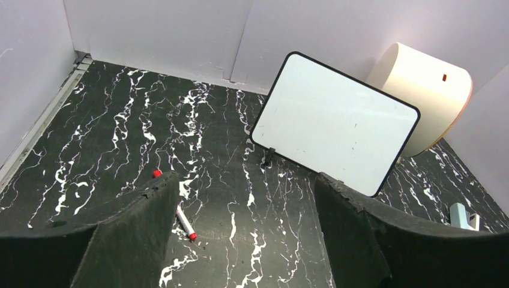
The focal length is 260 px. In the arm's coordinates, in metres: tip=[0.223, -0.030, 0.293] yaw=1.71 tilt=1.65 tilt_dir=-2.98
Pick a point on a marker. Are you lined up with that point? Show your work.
Marker: pixel (189, 234)
Where the gripper would land if lowered straight down: below the image
Offset right in the image ≈ -0.009 m
Offset up in the image ≈ 0.093 m
Image right, in the arm's axes = (cos(yaw), sin(yaw)) = (cos(1.71), sin(1.71)) = (-0.139, 0.990)
Image up, in the arm's axes = (-sin(yaw), cos(yaw)) = (-0.990, -0.139)
Move = offset right · image right + offset up · image up = -0.009 · (-0.139, 0.990) + 0.093 · (-0.990, -0.139) = (-0.091, -0.022) m
New position = tip + move = (0.223, -0.030) + (-0.091, -0.022) = (0.132, -0.052) m
Length of the move = √((-0.091)² + (-0.022)²) = 0.094 m
Lined up (within 0.02 m)? 0.094 ≥ 0.02, so no
